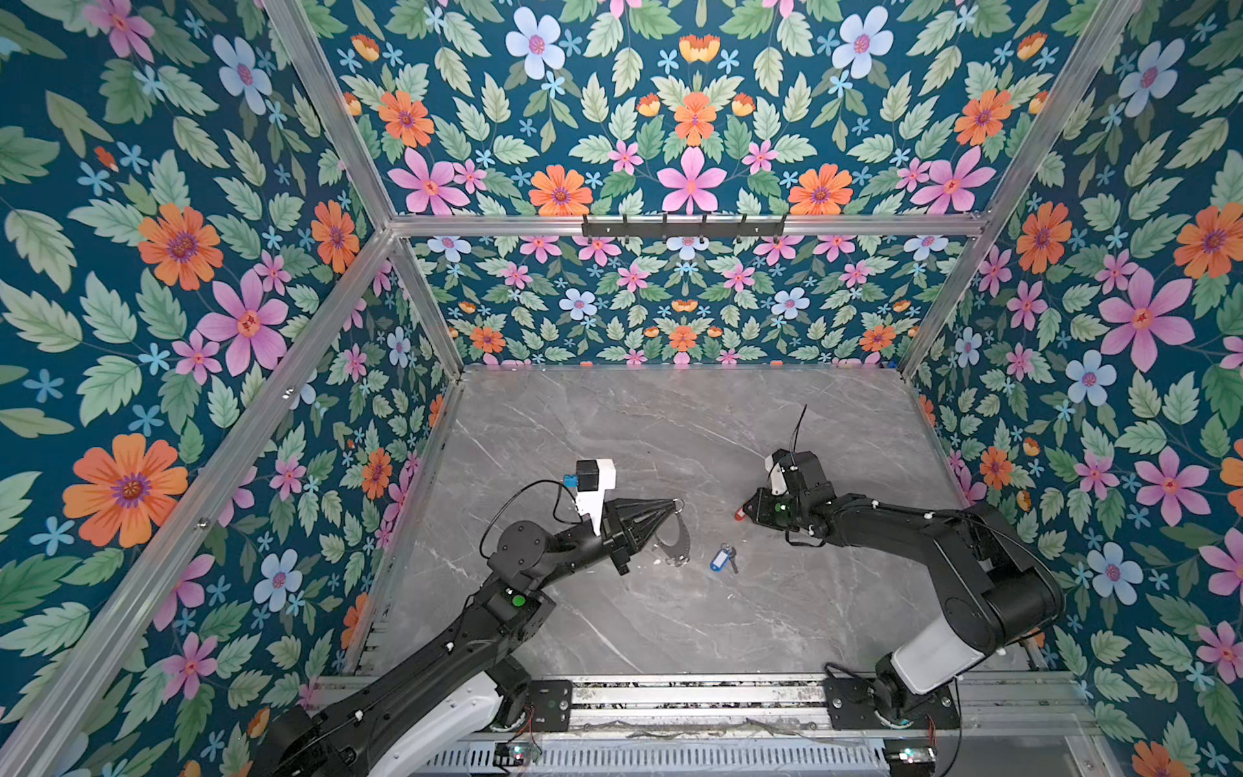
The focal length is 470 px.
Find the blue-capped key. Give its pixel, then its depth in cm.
(721, 556), 91.5 cm
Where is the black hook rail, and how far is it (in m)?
(627, 230), 0.935 m
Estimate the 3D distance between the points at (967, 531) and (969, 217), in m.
0.720
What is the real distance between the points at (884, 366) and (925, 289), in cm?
23.7
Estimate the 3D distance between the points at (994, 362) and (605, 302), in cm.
83.8
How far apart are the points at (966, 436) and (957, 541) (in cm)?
68.0
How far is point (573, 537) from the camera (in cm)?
61.4
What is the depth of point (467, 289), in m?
1.082
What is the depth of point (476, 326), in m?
1.170
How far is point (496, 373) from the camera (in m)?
1.243
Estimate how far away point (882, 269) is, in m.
1.052
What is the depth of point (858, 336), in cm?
120.7
